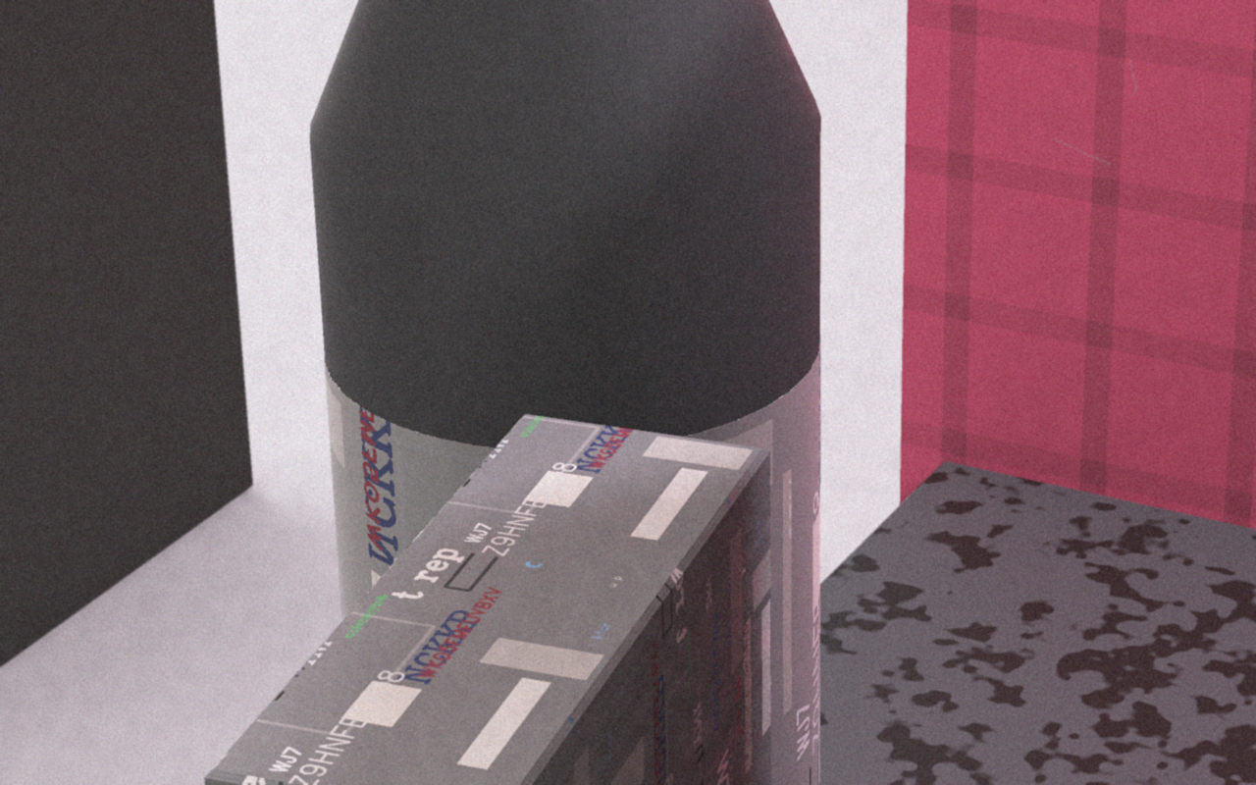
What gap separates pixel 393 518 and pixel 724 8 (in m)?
0.09

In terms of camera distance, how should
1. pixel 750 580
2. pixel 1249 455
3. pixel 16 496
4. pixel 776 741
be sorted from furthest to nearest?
pixel 16 496 > pixel 1249 455 > pixel 776 741 > pixel 750 580

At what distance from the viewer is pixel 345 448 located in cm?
49.5

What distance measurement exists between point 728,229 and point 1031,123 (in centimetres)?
29.5

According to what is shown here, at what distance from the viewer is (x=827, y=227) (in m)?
3.04

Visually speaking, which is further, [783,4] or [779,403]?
[783,4]

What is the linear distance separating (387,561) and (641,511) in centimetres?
9.1

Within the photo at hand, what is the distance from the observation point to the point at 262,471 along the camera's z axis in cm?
261.4

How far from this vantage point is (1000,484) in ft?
2.57

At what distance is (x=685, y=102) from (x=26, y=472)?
1.91m

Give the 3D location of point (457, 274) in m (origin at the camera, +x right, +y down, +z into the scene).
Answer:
(-0.024, -0.017, 0.463)

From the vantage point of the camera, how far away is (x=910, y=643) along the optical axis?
2.355ft

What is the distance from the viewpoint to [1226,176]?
2.393 feet

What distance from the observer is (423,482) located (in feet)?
1.58

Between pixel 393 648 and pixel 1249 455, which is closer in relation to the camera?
pixel 393 648

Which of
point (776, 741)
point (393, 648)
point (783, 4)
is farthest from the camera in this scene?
point (783, 4)

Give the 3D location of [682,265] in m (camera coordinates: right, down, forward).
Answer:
(0.008, -0.018, 0.463)

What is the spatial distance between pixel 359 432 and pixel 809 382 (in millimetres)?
68

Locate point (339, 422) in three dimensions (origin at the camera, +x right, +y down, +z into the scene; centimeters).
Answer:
(-4.3, 0.4, 49.6)

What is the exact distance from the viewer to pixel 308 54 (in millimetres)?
3488

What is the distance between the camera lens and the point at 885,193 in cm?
310.4

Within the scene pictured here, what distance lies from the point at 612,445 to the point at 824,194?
2691 mm
